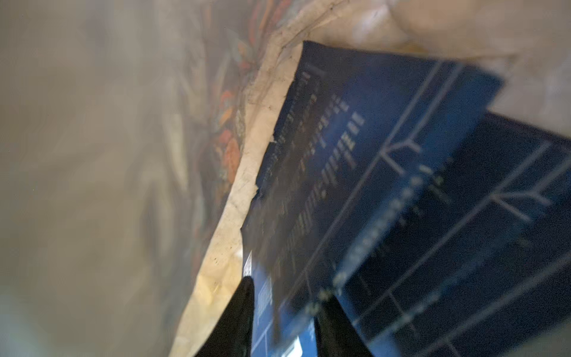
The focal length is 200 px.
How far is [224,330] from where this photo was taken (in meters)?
0.065

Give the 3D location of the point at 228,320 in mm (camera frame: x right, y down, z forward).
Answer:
(-19, 47, 69)

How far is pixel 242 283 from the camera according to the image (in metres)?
0.088

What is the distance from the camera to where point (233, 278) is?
0.214 m

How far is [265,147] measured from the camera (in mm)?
181

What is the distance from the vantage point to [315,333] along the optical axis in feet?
0.278

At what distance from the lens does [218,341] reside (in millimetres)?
62

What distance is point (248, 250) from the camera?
17.7cm

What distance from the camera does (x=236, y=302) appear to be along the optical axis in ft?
0.252

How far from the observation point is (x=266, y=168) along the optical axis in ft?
0.611
